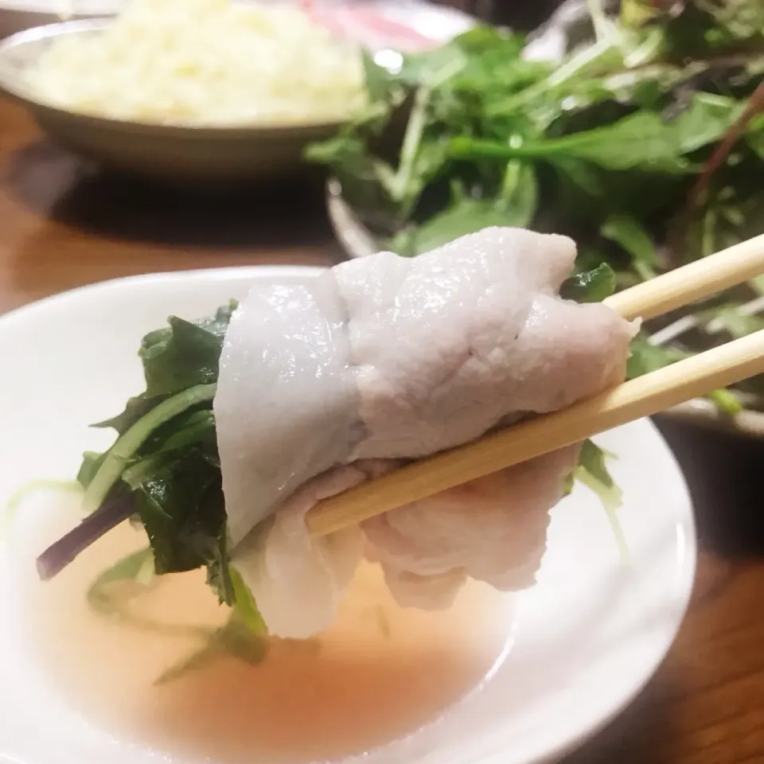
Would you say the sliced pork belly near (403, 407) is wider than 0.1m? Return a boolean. False
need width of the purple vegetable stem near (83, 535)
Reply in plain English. I'd say 0.004m.
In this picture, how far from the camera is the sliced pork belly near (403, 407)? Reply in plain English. Estimated at 0.199m.
